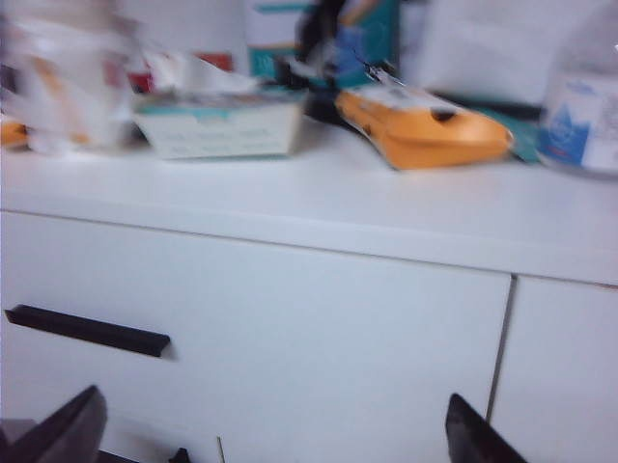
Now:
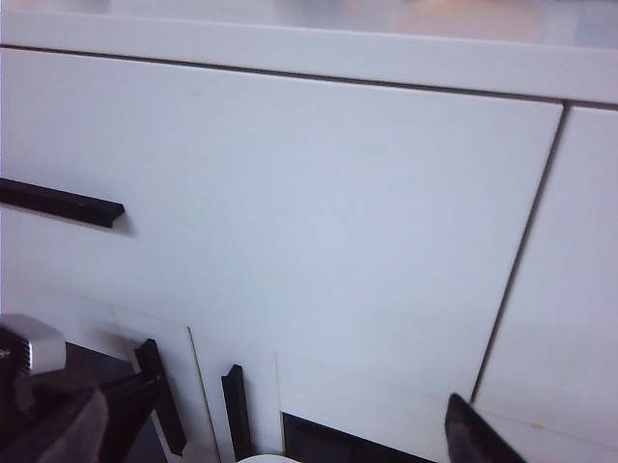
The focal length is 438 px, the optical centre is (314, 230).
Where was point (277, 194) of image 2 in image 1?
[301, 330]
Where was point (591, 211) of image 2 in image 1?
[545, 348]
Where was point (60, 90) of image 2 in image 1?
[124, 252]
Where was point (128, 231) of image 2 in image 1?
[174, 358]
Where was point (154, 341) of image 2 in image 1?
[185, 450]
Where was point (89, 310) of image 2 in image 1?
[127, 423]
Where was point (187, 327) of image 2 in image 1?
[218, 437]
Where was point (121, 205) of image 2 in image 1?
[166, 337]
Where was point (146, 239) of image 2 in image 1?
[186, 363]
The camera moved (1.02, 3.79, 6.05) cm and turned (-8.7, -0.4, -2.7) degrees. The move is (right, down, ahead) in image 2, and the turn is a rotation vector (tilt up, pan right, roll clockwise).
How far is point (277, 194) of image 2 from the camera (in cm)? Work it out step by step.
Same point in image 1: (301, 330)
Lens distortion: small
Without the rotation = (301, 330) rotated by (8.7, 0.4, 2.7) degrees = (301, 261)
Shift in y = 261 - 194 = 67 px
Pixels from centre = 261 - 230 = 31 px
Depth = (focal length * move down - pixels from centre * move ahead) / shift = (438 * 3.79 - 31 * 6.05) / 67 = (1660.02 - 187.55) / 67 = 1472.47 / 67 = 22.0 cm
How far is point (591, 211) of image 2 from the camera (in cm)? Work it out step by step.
Same point in image 1: (545, 348)
Lens distortion: small
Without the rotation = (545, 348) rotated by (8.7, 0.4, 2.7) degrees = (538, 290)
Shift in y = 290 - 211 = 79 px
Pixels from centre = 290 - 230 = 60 px
Depth = (focal length * move down - pixels from centre * move ahead) / shift = (438 * 3.79 - 60 * 6.05) / 79 = (1660.02 - 363) / 79 = 1297.02 / 79 = 16.4 cm
